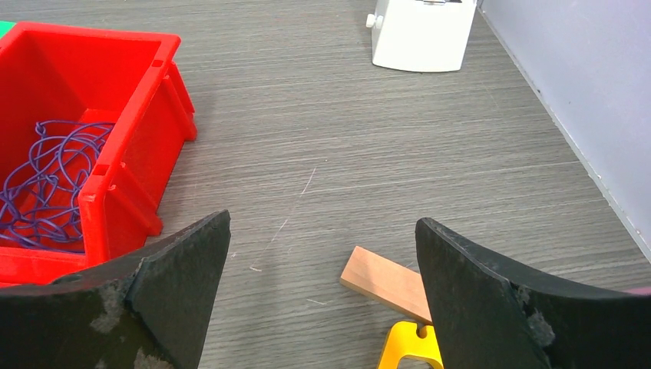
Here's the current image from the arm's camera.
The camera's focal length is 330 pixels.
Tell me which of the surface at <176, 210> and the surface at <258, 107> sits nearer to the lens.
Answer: the surface at <176, 210>
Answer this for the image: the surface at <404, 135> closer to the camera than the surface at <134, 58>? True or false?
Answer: false
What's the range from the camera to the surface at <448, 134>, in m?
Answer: 0.300 m
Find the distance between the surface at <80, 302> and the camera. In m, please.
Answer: 0.061 m
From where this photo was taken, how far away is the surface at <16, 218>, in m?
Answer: 0.224 m
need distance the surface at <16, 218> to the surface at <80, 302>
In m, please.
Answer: 0.234 m
